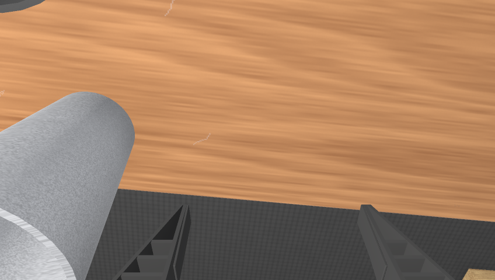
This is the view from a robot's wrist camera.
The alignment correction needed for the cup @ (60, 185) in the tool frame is 77 millimetres to the left and 27 millimetres up.
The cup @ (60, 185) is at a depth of 123 millimetres.
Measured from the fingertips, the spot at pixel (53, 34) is 143 millimetres away.
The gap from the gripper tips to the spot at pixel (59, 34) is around 141 millimetres.
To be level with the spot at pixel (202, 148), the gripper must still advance 67 millimetres.
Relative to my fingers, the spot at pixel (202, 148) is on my left.
